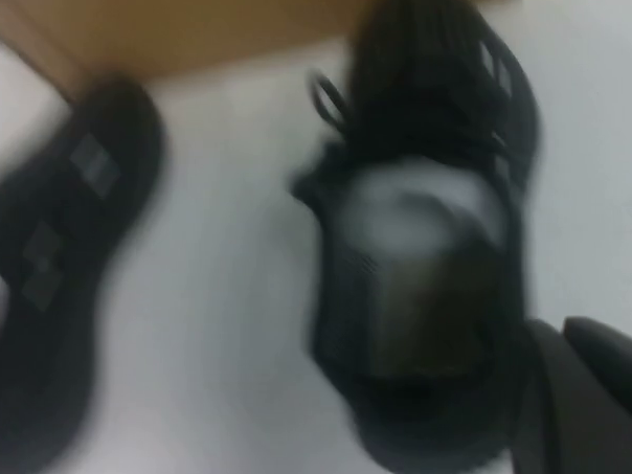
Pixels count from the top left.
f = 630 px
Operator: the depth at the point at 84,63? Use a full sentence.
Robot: The point at 84,63 lies at roughly 0.445 m from the camera.
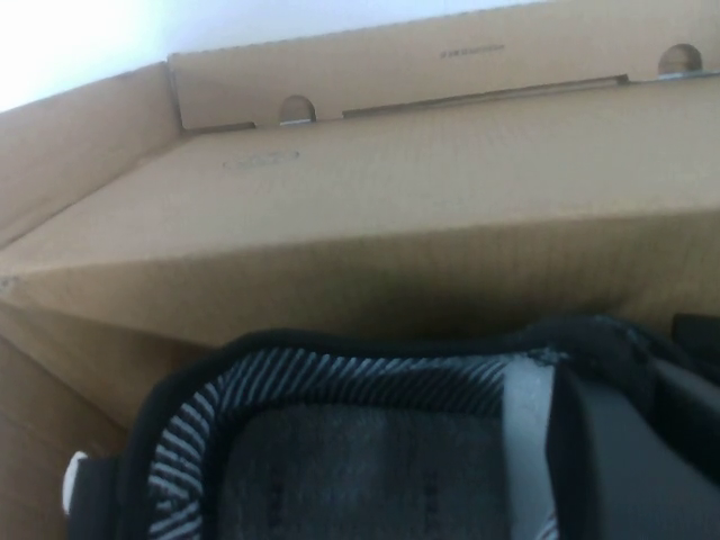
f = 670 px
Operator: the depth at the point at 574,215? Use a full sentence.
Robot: The point at 574,215 lies at roughly 0.162 m from the camera.
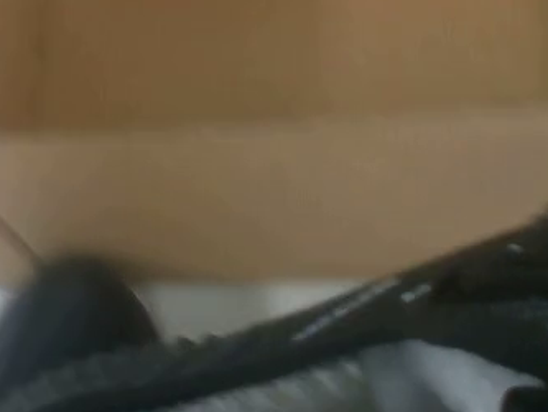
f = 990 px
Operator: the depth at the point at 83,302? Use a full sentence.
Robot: The point at 83,302 lies at roughly 0.406 m from the camera.
